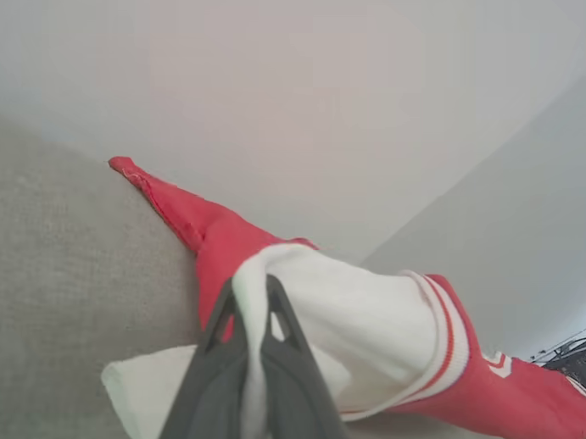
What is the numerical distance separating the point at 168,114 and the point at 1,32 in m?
0.18

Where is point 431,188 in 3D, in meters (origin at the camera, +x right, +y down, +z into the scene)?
(0.225, -0.050, 0.703)

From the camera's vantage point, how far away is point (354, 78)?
537mm

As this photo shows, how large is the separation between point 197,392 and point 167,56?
17.78 inches

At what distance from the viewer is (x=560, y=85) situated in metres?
0.65

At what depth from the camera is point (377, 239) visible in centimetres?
74.3

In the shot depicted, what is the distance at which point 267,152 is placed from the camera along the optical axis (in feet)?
1.85

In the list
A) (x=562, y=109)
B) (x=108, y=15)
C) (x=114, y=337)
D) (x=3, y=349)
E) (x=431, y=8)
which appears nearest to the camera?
(x=3, y=349)

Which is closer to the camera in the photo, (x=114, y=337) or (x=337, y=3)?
(x=114, y=337)

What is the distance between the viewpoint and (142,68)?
17.71 inches

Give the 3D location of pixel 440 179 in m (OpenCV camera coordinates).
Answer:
(0.237, -0.064, 0.696)

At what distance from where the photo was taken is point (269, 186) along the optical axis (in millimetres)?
601

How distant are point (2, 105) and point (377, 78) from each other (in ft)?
1.44

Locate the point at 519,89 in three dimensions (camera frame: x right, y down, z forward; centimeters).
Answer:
(32.4, -18.6, 62.9)

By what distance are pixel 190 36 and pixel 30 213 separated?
279mm

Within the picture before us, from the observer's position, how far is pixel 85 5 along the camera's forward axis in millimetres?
396

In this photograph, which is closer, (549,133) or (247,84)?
(247,84)

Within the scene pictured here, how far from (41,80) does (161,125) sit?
13.3cm

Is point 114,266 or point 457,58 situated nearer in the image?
point 114,266

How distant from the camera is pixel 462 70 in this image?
0.58 metres

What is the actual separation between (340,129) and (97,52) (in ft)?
1.02

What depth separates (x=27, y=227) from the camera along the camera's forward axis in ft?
0.78

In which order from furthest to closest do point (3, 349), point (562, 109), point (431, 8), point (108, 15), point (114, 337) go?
point (562, 109) → point (431, 8) → point (108, 15) → point (114, 337) → point (3, 349)
